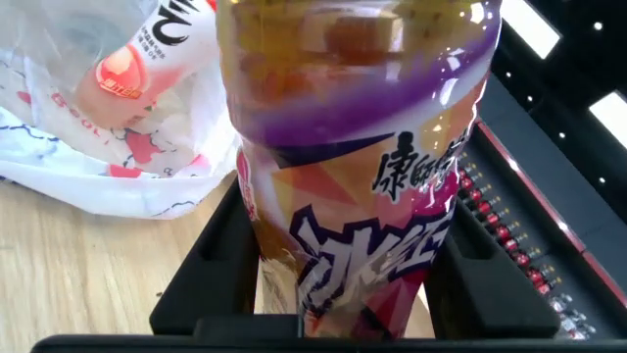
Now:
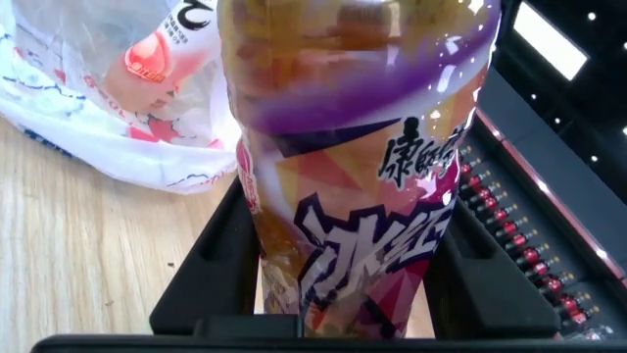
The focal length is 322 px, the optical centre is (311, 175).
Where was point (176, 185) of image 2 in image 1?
[161, 215]
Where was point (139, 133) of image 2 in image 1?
[119, 170]
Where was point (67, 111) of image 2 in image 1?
[38, 154]
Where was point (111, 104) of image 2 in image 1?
[84, 123]
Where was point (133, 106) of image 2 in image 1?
[108, 122]
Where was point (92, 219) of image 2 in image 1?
[74, 260]
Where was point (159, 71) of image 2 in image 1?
[135, 87]
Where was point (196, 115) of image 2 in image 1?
[176, 123]
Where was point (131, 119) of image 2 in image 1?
[107, 137]
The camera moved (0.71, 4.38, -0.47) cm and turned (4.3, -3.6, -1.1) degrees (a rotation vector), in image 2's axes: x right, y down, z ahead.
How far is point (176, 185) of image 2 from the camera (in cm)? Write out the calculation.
Same point in image 1: (161, 215)
Lens distortion: small
With the camera's turn undone = (161, 215) rotated by (-4.3, 3.6, 1.1) degrees = (182, 236)
Disparity in y = 236 − 185 = 51 px
Pixels from centre = 236 − 175 = 61 px
Depth = (focal length × move down − pixels from centre × move ahead) / disparity = (322 × 4.38 − 61 × (-0.47)) / 51 = (1410.36 − (-28.67)) / 51 = 1439.03 / 51 = 28.2 cm
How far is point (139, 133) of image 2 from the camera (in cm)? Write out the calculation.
Same point in image 1: (119, 170)
Lens distortion: small
With the camera's turn undone = (119, 170) rotated by (-4.3, 3.6, 1.1) degrees = (145, 191)
Disparity in y = 191 − 133 = 58 px
Pixels from centre = 191 − 175 = 16 px
Depth = (focal length × move down − pixels from centre × move ahead) / disparity = (322 × 4.38 − 16 × (-0.47)) / 58 = (1410.36 − (-7.52)) / 58 = 1417.88 / 58 = 24.4 cm
